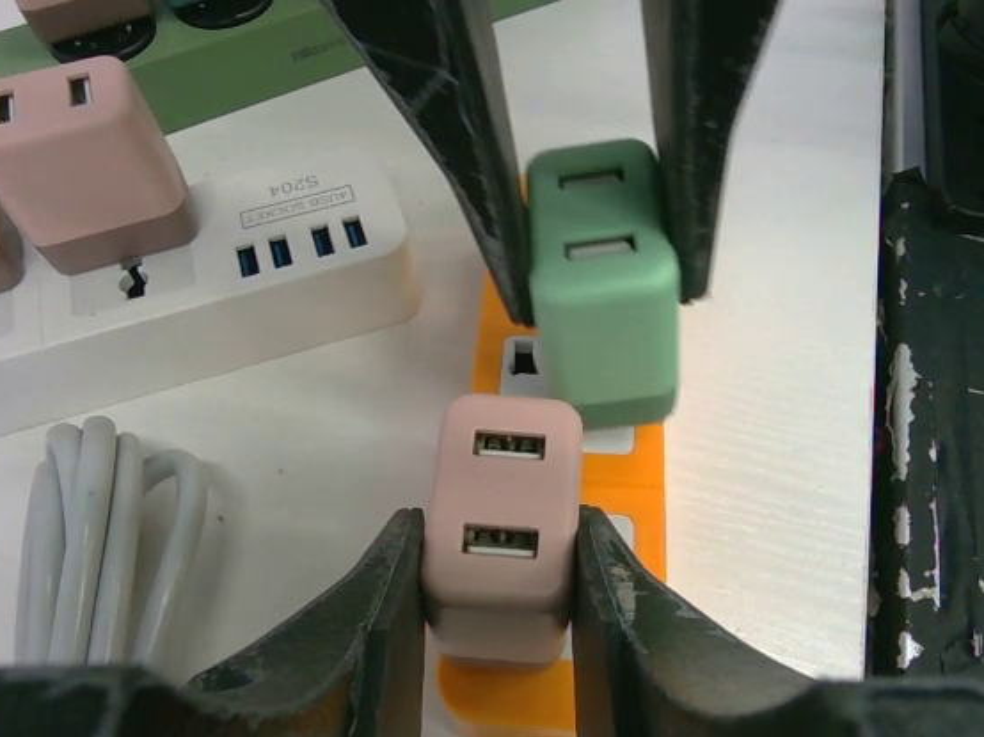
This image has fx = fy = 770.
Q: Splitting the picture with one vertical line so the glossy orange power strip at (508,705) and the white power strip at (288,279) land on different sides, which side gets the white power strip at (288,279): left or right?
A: left
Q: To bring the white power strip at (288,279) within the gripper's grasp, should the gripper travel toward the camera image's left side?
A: yes
